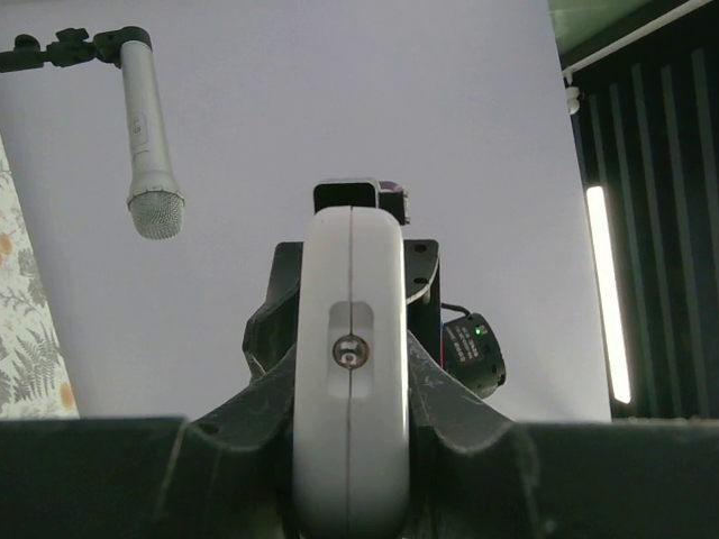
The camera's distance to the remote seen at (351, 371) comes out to 7.5 cm.
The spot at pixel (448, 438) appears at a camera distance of 6.3 cm.
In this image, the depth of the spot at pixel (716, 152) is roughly 186.0 cm.
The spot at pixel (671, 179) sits 215.0 cm from the camera.
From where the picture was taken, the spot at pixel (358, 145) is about 84.5 cm away.
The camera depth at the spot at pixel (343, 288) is 8.1 cm.
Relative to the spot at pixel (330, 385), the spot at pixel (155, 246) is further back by 71.7 cm.
